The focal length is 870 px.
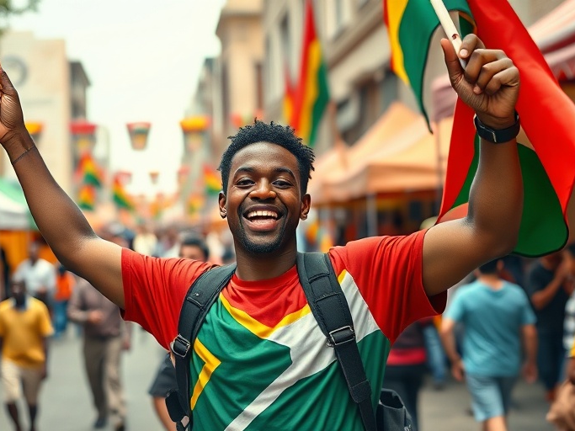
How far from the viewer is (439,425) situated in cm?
866

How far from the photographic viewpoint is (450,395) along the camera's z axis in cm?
1030

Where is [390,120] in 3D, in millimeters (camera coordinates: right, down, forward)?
(1793, -1656, 15256)

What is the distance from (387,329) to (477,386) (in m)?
4.57

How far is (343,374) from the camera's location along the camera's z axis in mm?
2397

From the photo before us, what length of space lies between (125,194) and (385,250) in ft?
186

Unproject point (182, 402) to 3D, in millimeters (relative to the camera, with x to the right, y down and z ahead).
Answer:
(-317, 565, 2607)

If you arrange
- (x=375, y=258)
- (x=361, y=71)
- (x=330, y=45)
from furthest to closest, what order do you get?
1. (x=330, y=45)
2. (x=361, y=71)
3. (x=375, y=258)

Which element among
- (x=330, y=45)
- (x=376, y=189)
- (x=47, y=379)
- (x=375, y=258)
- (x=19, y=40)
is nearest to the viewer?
(x=375, y=258)

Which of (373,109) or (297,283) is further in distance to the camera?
(373,109)

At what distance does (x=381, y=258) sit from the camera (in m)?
2.49

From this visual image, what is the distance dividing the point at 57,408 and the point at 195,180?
223 feet

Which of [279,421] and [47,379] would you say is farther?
[47,379]

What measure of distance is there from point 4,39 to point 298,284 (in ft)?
211

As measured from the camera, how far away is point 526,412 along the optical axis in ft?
30.4

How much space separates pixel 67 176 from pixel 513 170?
64.2 metres

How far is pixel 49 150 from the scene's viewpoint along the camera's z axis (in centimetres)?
6313

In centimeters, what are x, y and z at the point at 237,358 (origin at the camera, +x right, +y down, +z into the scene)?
(-14, 40, 243)

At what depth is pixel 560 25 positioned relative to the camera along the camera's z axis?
5780 mm

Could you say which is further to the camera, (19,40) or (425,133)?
(19,40)

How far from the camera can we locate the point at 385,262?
2476 millimetres

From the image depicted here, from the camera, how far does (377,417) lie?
2.56 metres

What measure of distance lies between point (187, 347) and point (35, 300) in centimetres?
697
